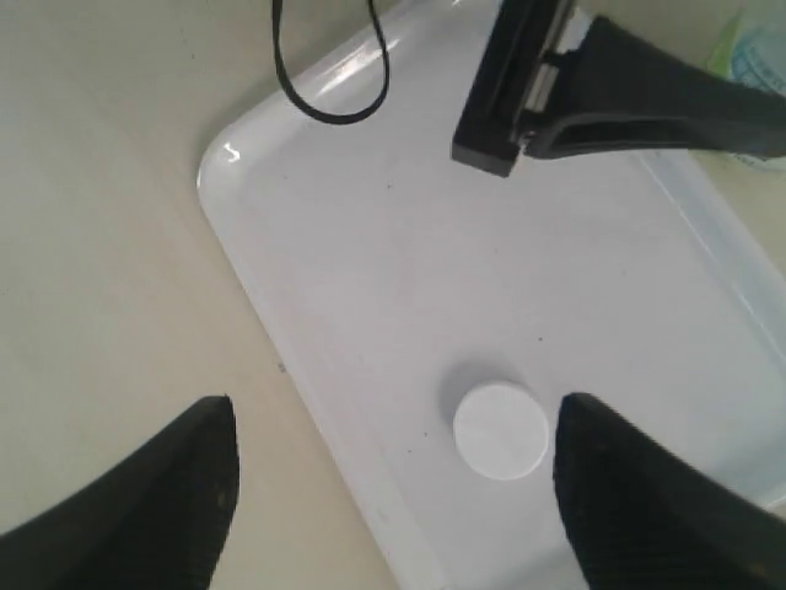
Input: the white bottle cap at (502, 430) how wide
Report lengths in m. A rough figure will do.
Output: roughly 0.04 m
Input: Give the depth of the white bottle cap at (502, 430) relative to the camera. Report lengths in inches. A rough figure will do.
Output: Depth: 11 in.
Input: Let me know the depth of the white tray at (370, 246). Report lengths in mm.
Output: It's 301 mm away.
